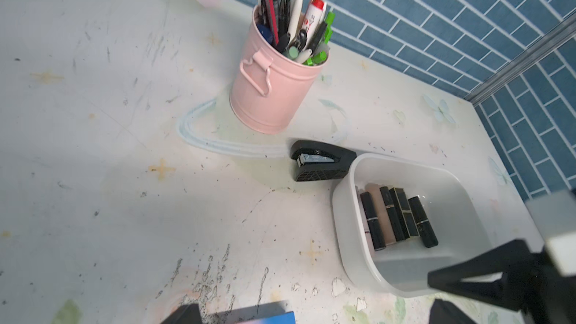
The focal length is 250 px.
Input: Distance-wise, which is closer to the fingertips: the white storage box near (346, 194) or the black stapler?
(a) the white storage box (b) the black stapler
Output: a
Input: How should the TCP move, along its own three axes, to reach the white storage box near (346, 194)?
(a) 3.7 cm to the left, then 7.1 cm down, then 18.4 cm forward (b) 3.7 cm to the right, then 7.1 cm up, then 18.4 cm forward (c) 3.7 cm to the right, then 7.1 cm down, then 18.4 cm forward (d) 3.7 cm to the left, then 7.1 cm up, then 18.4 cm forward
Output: c
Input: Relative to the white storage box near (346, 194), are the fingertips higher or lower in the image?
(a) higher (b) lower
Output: b
